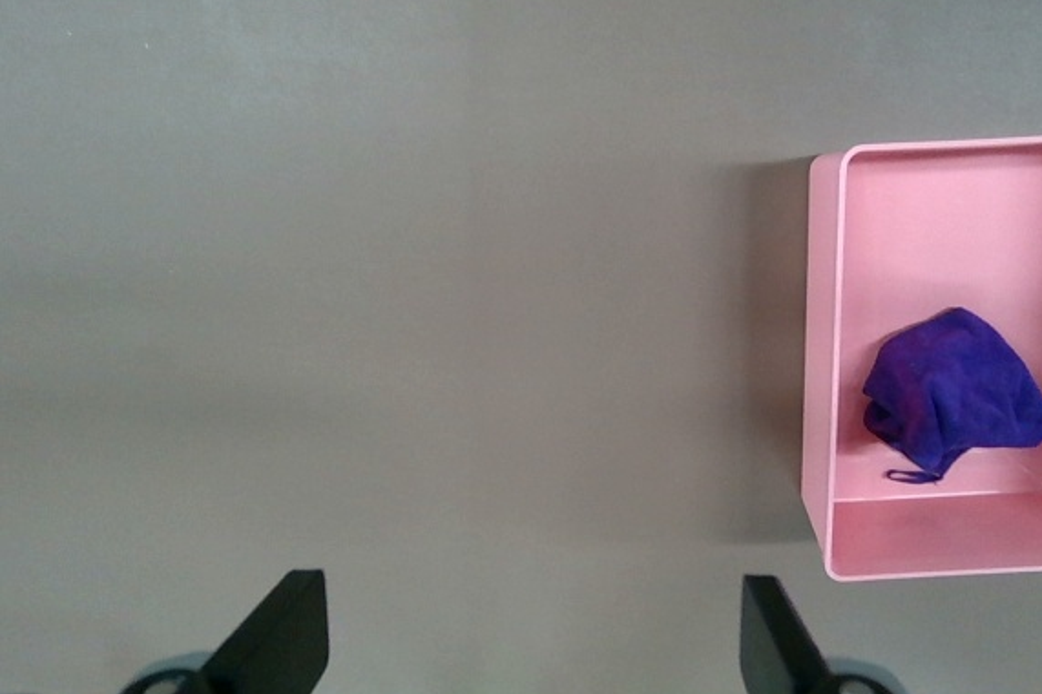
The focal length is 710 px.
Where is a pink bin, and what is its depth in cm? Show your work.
Location: (1041, 234)
Opposite edges: (984, 141), (984, 572)
Span in the image = 572 - 141 = 431 px
Physical span ≈ 33.2 cm
Distance = focal length * physical span / span in the image = 710 * 33.2 / 431 = 54.7 cm
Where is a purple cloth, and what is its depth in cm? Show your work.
Location: (951, 389)
Opposite edges: (873, 430), (1023, 363)
Span in the image = sqrt((1023 - 873)^2 + (430 - 363)^2) = 164 px
Physical span ≈ 12.4 cm
Distance = focal length * physical span / span in the image = 710 * 12.4 / 164 = 53.7 cm
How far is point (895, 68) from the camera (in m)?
0.530
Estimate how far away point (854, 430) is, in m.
0.608
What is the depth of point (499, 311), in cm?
58.1
